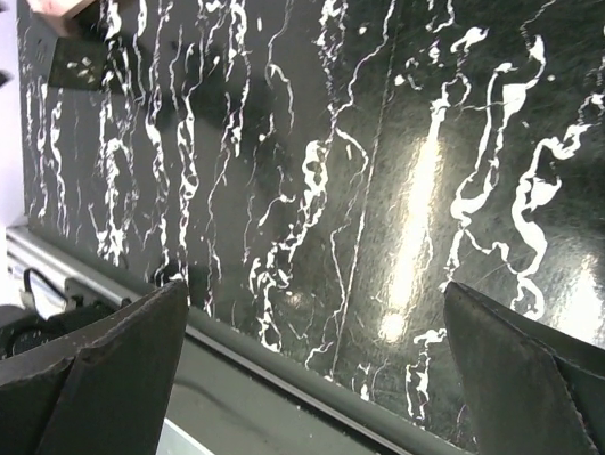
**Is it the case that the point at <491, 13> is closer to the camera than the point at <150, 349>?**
No

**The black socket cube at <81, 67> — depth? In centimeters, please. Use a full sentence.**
The range from the camera to the black socket cube at <81, 67> is 51.2 cm.

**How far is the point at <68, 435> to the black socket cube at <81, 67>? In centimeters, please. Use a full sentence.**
In the real scene, the point at <68, 435> and the black socket cube at <81, 67> are separated by 52.6 cm, point to point.

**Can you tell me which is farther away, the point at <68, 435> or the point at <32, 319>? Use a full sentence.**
Out of the point at <68, 435> and the point at <32, 319>, the one further from the camera is the point at <32, 319>.

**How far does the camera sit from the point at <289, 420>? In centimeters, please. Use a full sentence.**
The distance between the lens and the point at <289, 420> is 42.6 cm.

